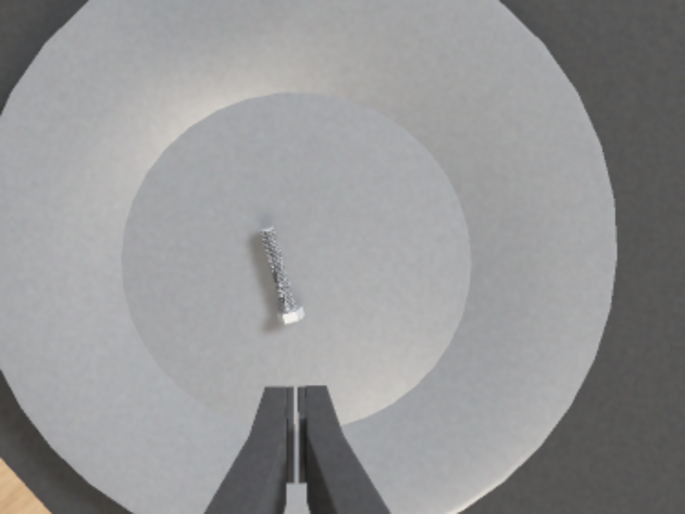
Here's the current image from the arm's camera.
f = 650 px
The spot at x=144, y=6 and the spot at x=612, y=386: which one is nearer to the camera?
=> spot at x=144, y=6
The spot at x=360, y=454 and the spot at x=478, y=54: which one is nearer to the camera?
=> spot at x=478, y=54
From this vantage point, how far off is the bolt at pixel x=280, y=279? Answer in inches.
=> 10.1
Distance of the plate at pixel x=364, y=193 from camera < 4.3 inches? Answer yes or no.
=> no
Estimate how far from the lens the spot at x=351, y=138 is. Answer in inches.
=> 9.9
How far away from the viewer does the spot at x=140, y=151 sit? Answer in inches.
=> 9.7
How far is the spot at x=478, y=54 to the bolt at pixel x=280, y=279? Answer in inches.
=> 4.4
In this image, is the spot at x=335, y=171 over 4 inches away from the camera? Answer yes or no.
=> yes
